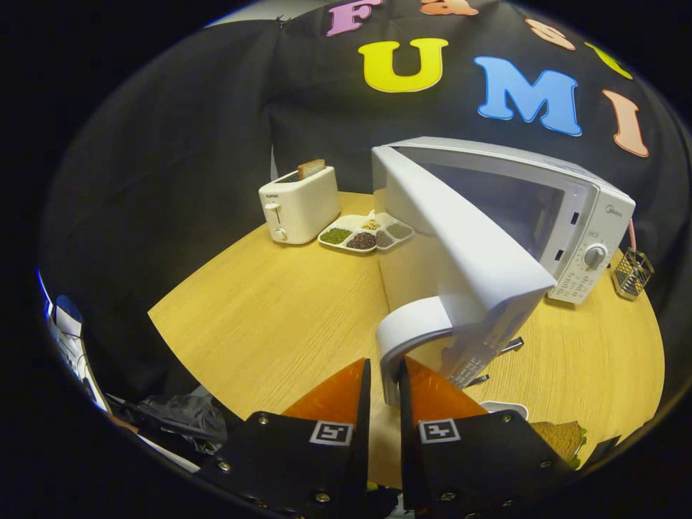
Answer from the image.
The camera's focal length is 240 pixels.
Find the depth of the little square marker @ [330, 433]. Roughly is fine. -> about 0.06 meters
camera to the surface at [473, 300] distance pls
Roughly is fine. -> about 0.08 meters
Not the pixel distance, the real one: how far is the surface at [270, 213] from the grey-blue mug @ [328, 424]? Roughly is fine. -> no grey-blue mug visible
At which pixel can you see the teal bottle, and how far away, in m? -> no teal bottle in view
Does this frame include the door handle? Write 1 for yes and 0 for no. -> 1
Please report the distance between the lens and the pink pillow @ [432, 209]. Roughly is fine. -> not in frame
